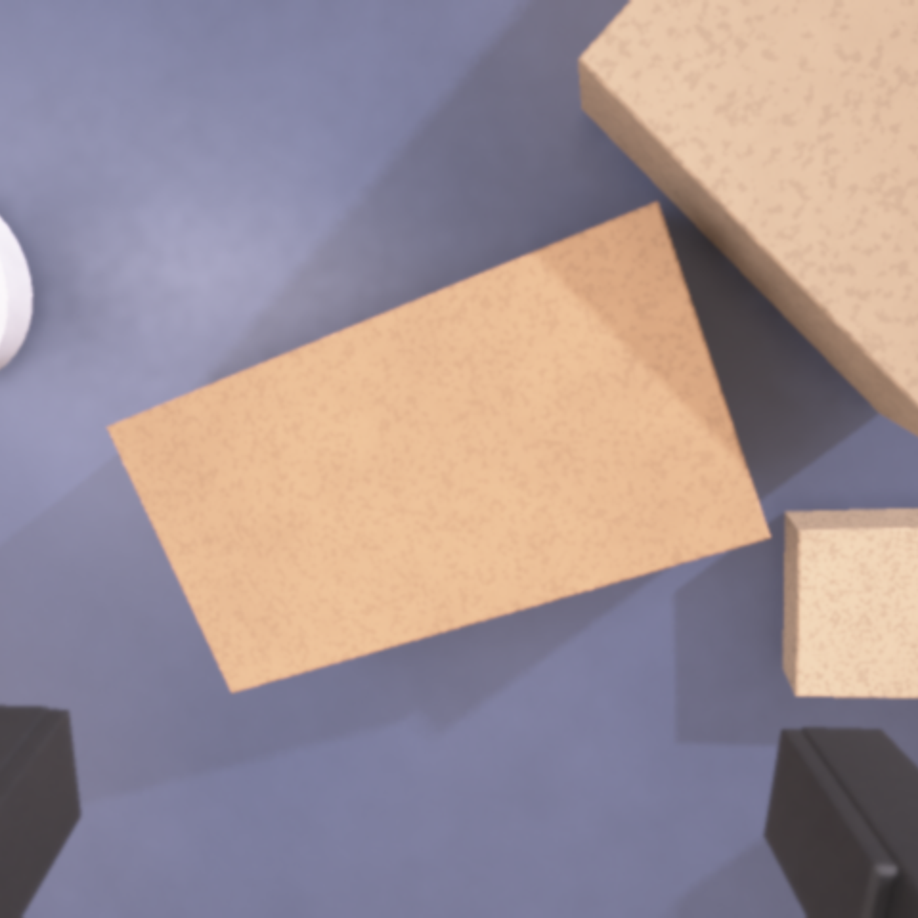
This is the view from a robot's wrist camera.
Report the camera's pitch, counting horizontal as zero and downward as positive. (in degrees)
73°
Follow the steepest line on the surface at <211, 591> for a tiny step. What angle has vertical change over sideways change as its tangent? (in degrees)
0°
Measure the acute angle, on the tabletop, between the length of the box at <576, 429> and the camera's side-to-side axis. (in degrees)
22°
